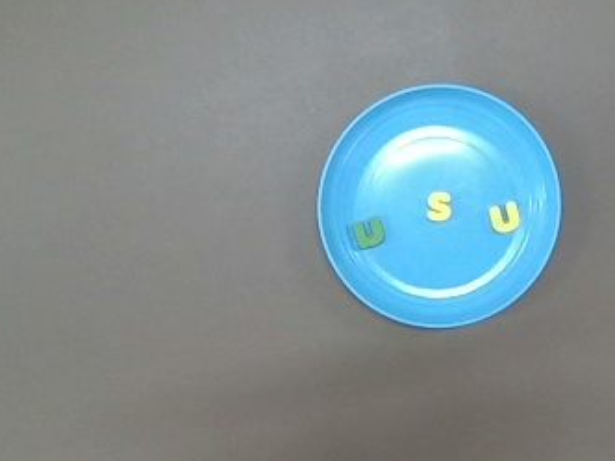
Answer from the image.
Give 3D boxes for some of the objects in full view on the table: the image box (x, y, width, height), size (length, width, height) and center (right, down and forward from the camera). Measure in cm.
1. blue plate: [319, 85, 242, 243], [19.3, 19.2, 2.0], [10.9, -1.9, 59.5] cm

